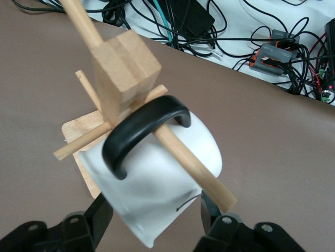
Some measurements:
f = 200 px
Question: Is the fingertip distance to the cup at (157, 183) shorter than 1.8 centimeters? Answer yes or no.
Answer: no

